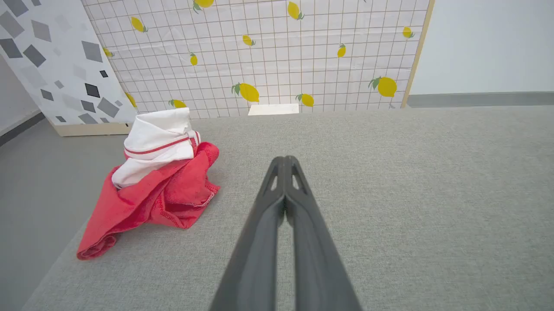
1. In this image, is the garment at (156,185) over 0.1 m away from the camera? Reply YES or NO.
YES
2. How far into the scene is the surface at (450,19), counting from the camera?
about 0.869 m
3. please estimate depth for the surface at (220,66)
about 0.868 m
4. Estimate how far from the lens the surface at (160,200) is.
about 0.215 m
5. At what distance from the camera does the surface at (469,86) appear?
about 1.042 m
